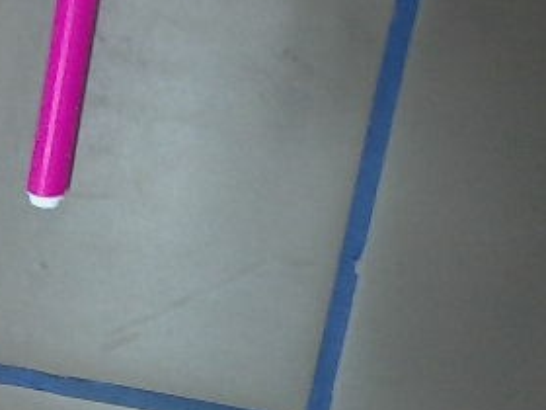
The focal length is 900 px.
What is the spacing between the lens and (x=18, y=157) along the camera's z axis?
387mm

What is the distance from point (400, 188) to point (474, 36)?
0.071 metres

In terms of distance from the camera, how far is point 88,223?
0.394 meters

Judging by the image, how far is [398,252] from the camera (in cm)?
39.3

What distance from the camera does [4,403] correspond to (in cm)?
42.0

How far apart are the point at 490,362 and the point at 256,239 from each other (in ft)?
0.391

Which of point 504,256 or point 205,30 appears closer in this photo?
point 205,30

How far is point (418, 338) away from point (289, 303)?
60 mm

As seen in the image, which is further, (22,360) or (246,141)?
(22,360)

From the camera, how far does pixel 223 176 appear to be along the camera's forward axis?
38.6 cm

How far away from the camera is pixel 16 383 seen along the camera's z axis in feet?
1.369

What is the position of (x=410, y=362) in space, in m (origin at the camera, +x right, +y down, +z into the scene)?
(0.062, 0.070, 0.408)

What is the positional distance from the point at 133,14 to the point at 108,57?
0.068 feet

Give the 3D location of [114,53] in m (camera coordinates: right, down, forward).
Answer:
(-0.065, -0.062, 0.372)

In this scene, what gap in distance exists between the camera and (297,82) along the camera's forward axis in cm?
37.3

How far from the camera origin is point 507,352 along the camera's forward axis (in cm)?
40.5

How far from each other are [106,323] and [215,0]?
15.0cm

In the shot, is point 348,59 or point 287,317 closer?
point 348,59

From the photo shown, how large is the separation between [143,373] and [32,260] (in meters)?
0.071

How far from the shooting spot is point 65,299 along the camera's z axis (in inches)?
15.94

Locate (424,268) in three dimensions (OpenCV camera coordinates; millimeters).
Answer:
(66, 28, 395)
